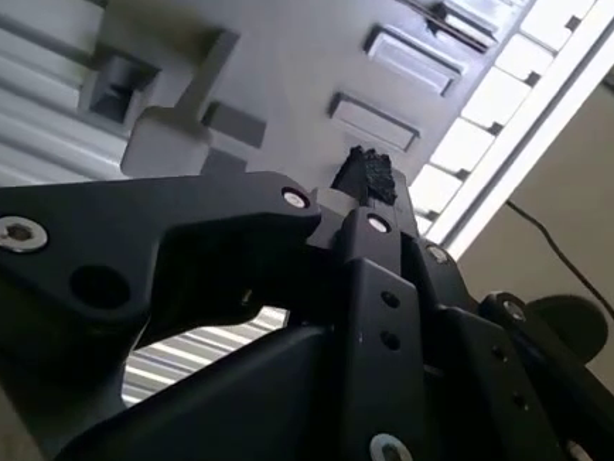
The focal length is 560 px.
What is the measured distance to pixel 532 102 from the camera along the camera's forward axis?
0.352 meters

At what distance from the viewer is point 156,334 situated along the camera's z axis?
94 mm

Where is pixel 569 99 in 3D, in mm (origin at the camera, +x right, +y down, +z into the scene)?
(170, -85, 347)

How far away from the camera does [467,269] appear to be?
144.0 cm

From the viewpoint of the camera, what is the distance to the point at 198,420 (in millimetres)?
66

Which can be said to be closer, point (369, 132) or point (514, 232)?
point (369, 132)

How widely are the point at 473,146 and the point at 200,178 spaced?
303 mm

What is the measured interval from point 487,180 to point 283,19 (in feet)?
0.589

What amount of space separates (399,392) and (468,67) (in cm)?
29.5

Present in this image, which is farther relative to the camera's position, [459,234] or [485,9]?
[459,234]

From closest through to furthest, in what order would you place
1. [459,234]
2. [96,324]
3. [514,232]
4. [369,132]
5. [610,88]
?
1. [96,324]
2. [369,132]
3. [459,234]
4. [610,88]
5. [514,232]

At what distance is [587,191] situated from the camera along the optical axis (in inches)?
50.89

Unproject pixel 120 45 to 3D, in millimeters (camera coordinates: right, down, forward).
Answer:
(-110, -110, 337)

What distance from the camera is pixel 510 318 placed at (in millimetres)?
109

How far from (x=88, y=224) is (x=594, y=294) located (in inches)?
64.10

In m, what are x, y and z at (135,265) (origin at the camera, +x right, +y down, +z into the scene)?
(-0.023, 0.005, 0.077)

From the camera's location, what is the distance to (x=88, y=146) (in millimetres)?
383

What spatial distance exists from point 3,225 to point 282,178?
5.5 cm

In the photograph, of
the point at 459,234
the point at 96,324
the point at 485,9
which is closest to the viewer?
the point at 96,324

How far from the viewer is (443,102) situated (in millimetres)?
343

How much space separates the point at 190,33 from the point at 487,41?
6.90 inches

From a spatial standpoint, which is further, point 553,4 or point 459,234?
point 459,234

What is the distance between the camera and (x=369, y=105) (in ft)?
1.141
